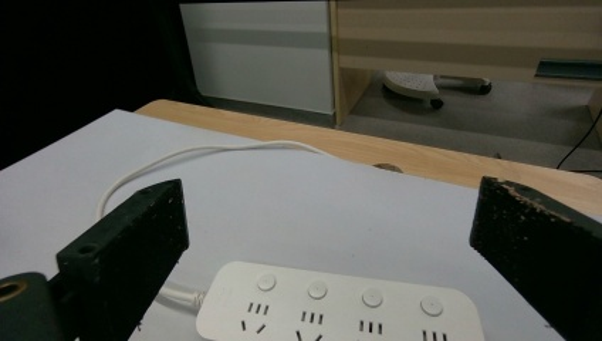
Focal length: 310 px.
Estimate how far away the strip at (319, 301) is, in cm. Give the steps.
Physical size ≈ 20.3 cm
Edges: (205, 301), (472, 301)
Apparent size = 472 - 205 = 267 px
Depth = focal length * physical size / apparent size = 310 * 20.3 / 267 = 23.6 cm
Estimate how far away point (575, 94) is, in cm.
160.4
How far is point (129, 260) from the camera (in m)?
0.07
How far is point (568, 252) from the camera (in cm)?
6.5
